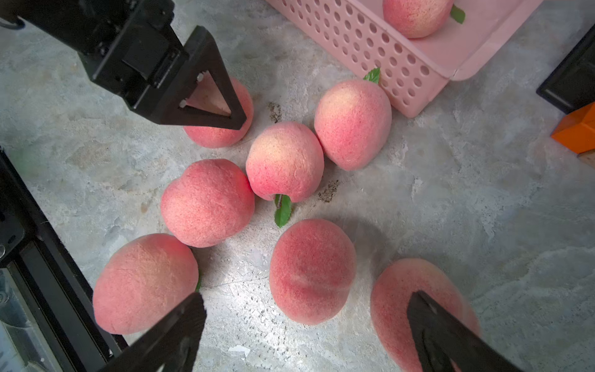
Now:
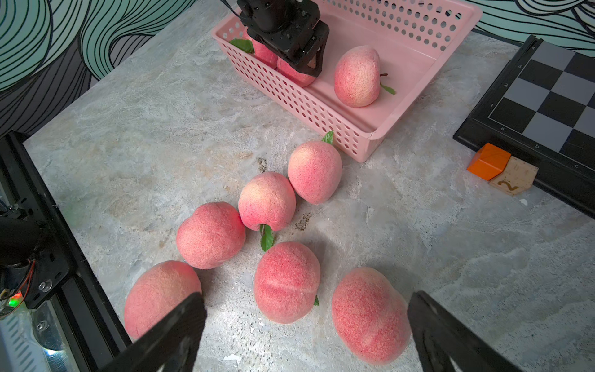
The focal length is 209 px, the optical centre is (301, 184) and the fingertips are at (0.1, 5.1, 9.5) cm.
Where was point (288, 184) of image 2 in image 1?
[316, 141]
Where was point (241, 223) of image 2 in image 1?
[250, 191]
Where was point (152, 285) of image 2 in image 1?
[130, 270]
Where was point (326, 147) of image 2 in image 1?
[376, 90]
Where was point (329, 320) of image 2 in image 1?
[359, 314]
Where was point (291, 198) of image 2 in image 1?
[320, 160]
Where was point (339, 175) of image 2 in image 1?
[387, 132]
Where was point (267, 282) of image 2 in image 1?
[292, 278]
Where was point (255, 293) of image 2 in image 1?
[272, 284]
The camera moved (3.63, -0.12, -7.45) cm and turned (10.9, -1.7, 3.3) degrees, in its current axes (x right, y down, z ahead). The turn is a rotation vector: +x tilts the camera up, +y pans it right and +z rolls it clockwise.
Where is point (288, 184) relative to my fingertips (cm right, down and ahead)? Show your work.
In image 1: (316, 141)
Lens distortion: small
Without the rotation = (316, 141) rotated by (-10.9, 1.7, -3.3) degrees = (321, 180)
Disparity in x = 321 - 288 = 33 px
Pixels from centre = 321 - 301 = 20 px
Depth = (focal length × move right - pixels from centre × move ahead) / disparity = (209 × 3.63 - 20 × (-7.45)) / 33 = (758.67 - (-149)) / 33 = 907.67 / 33 = 27.5 cm
Right of the camera = (x - centre x) × depth / focal length = (288 - 301) × 27.5 / 209 = -1.7 cm
Down from the camera = (y - centre y) × depth / focal length = (184 - 184) × 27.5 / 209 = 0.0 cm
Offset = (right, down, depth) - fingertips = (-1.7, 0.0, 27.5) - (0.1, 5.1, 9.5) = (-1.8, -5.1, 18.0) cm
Is that point where the fingertips would close? no
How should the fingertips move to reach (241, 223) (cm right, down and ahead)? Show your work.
In image 1: (250, 191)
Lens distortion: small
Without the rotation = (250, 191) rotated by (-10.9, 1.7, -3.3) degrees = (257, 234)
Disparity in x = 257 - 241 = 16 px
Pixels from centre = 257 - 301 = -44 px
Depth = (focal length × move right - pixels from centre × move ahead) / disparity = (209 × 3.63 - (-44) × (-7.45)) / 16 = (758.67 - 327.8) / 16 = 430.87 / 16 = 26.9 cm
Right of the camera ≈ -7.7 cm
Down from the camera ≈ 4.7 cm
Offset = (right, down, depth) - fingertips = (-7.7, 4.7, 26.9) - (0.1, 5.1, 9.5) = (-7.8, -0.4, 17.4) cm
Is that point where the fingertips would close? no
